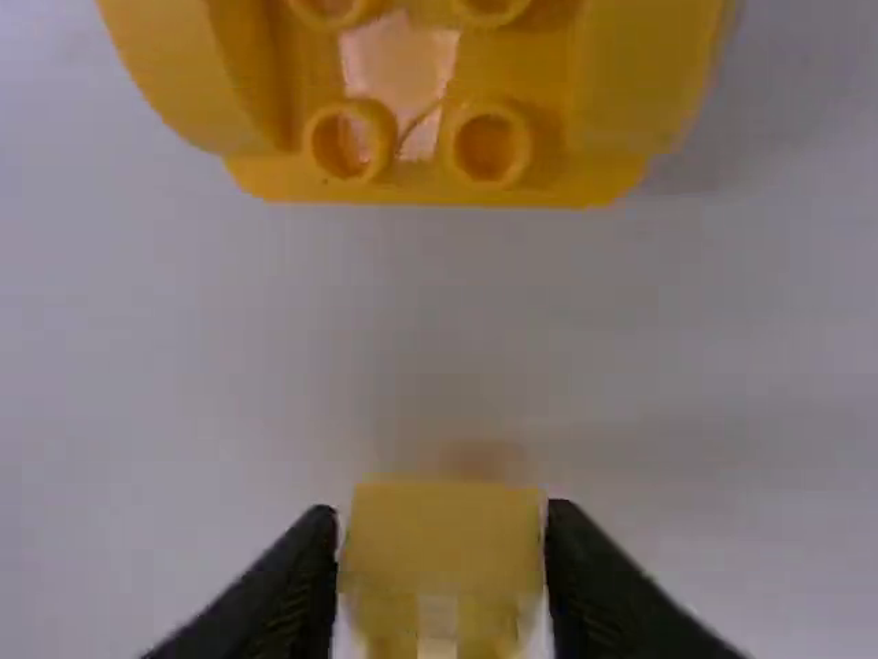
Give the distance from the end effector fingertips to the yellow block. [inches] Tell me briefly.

Straight-line range from the fingertips to the yellow block: 0.4 inches.

